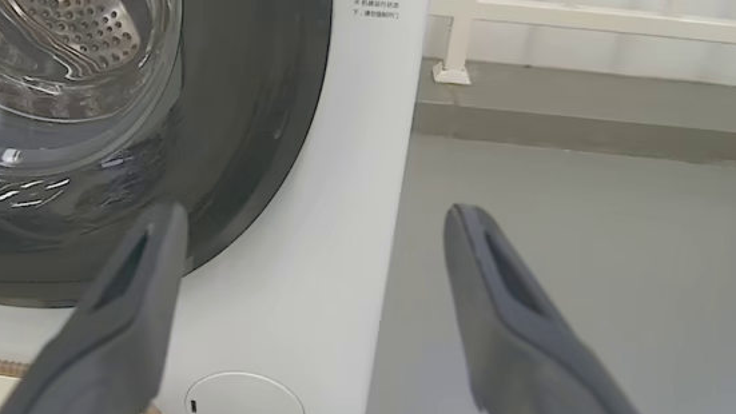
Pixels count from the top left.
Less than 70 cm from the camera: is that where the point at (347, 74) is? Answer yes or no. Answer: yes
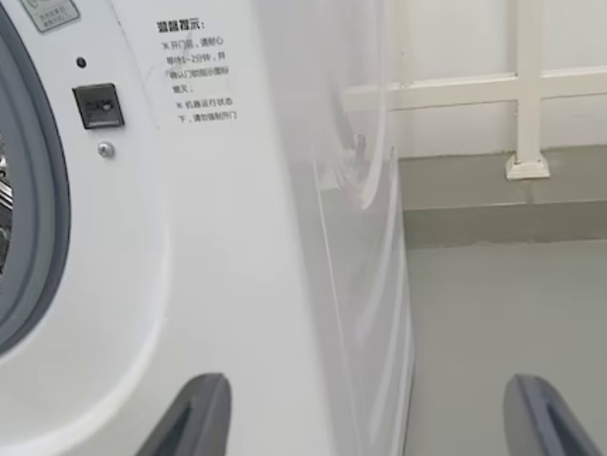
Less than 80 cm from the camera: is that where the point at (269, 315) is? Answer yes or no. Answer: yes
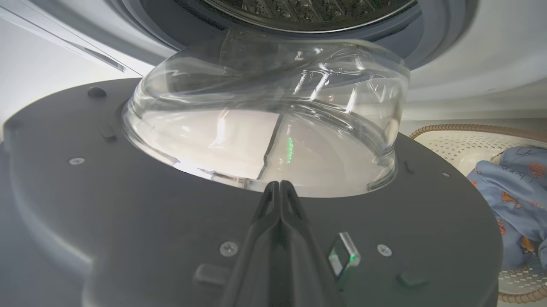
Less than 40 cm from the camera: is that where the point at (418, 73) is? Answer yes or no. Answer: yes
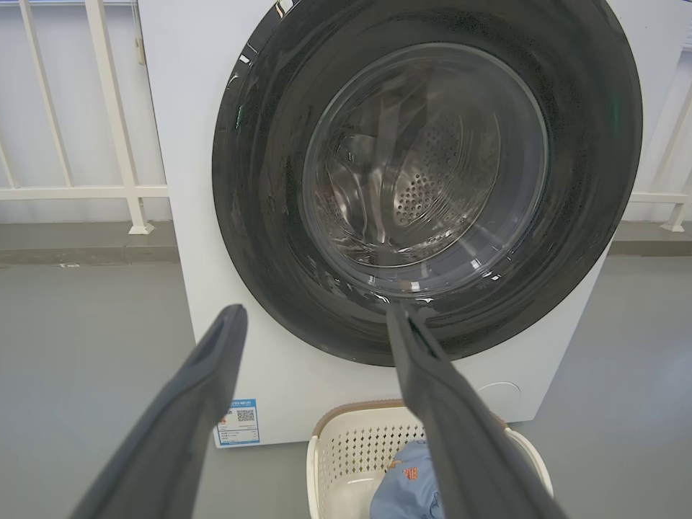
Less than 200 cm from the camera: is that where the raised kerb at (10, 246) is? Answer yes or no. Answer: yes
